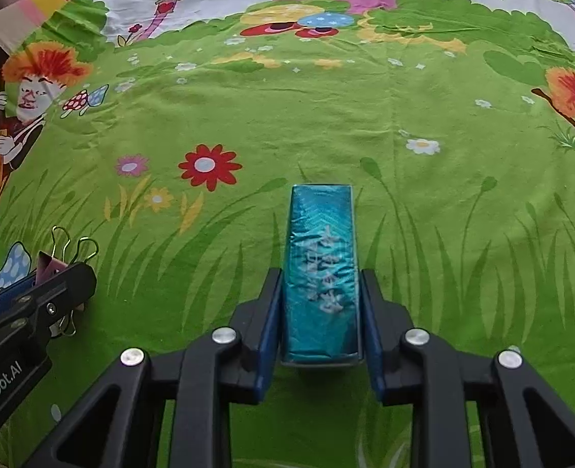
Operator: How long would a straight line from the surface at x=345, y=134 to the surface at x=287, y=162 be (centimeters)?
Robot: approx. 4 cm
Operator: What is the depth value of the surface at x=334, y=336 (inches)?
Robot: approx. 4 in
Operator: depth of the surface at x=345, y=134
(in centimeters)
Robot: approx. 18 cm
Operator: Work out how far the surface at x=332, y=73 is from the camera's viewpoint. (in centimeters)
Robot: approx. 21 cm
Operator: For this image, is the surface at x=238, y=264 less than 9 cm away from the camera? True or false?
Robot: false
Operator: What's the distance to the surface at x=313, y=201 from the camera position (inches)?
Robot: approx. 5 in
